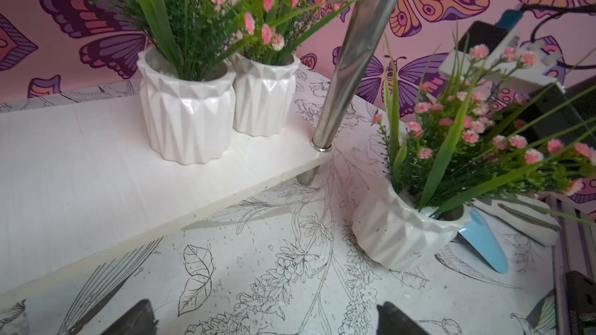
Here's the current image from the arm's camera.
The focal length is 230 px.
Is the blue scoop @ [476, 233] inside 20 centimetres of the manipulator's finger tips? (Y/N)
N
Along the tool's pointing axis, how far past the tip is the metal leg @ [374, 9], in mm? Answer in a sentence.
In the gripper's forward direction, the gap from the tips to the metal leg @ [374, 9] measures 181 millimetres.
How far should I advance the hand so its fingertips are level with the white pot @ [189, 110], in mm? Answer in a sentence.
The forward distance from the fingertips along the tool axis to the white pot @ [189, 110] is 138 millimetres.
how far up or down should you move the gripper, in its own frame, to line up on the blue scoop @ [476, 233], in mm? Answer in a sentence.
In the gripper's own frame, the vertical correction needed to align with the blue scoop @ [476, 233] is 109 millimetres down.
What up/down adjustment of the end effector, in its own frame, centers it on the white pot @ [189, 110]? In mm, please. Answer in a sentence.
The up/down offset of the white pot @ [189, 110] from the tool axis, in the tool frame, is 55 millimetres up.
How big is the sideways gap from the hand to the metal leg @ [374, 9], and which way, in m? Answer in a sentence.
The lateral move that lines the hand up with the metal leg @ [374, 9] is 0.096 metres to the right.
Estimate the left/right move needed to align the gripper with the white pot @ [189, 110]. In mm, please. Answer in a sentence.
For the fingers to line up with the white pot @ [189, 110], the hand should shift 66 millimetres to the left.
